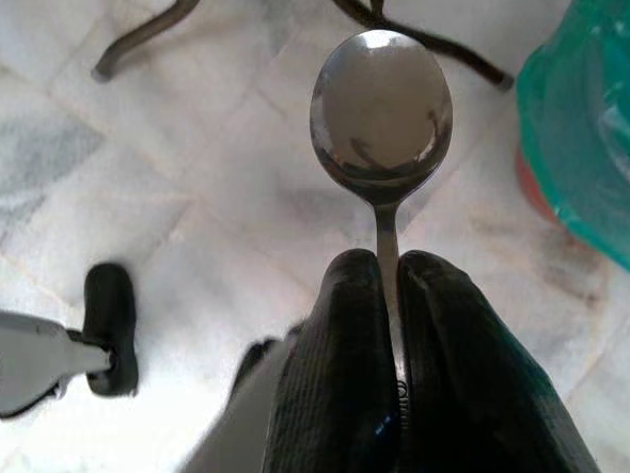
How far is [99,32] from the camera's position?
69.5cm

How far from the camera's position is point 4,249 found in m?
0.67

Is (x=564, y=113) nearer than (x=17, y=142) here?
Yes

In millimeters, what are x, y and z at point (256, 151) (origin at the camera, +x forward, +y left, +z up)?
(658, 91, 133)

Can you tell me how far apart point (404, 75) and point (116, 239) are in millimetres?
640

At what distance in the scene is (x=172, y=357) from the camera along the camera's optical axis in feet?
2.11

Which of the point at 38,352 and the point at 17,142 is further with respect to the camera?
the point at 17,142

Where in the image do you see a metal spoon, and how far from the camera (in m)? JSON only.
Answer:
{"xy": [381, 106], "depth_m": 0.118}

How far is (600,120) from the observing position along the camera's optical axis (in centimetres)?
35.3

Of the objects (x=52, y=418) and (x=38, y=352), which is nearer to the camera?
(x=38, y=352)

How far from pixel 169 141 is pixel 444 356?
2.219 feet

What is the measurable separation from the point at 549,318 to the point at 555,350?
0.05m

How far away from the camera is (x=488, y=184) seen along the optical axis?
0.63 m

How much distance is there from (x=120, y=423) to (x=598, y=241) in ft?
2.22

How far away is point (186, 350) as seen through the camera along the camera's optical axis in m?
0.64

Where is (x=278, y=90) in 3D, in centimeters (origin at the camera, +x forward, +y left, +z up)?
(66.4, 5.9, 23.0)

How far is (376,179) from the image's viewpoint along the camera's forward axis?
11.8 cm

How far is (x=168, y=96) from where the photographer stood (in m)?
0.68
